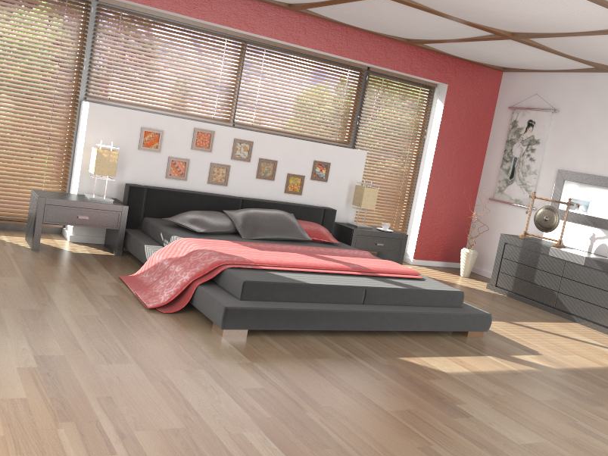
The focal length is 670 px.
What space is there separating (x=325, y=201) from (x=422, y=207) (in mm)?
1406

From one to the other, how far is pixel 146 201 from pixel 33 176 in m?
0.99

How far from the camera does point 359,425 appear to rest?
3.01 meters

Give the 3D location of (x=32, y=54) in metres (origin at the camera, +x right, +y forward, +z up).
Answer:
(-2.26, 5.59, 1.44)

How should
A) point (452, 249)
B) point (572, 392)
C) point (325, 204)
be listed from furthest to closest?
point (452, 249)
point (325, 204)
point (572, 392)

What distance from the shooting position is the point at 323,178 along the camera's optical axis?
6916 millimetres

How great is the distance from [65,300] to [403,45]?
15.3 feet

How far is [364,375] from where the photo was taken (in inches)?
146

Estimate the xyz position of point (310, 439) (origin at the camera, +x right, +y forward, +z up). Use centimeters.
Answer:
(3, 278, -88)

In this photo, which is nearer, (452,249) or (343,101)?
(343,101)

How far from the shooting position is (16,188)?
18.8 feet

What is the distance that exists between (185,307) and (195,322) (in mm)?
318

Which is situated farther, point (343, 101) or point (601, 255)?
point (343, 101)

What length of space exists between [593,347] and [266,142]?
3412 millimetres

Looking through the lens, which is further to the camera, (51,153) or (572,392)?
(51,153)

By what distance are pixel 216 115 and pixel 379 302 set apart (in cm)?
281

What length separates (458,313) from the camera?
4.82 meters

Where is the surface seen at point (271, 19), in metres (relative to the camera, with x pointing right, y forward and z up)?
(-0.31, 6.39, 1.99)

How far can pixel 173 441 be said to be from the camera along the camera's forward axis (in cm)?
256

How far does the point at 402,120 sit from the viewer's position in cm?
761

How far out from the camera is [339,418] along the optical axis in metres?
3.05

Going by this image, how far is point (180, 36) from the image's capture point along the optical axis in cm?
618

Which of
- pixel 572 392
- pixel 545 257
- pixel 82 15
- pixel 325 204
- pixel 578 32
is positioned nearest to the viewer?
pixel 572 392
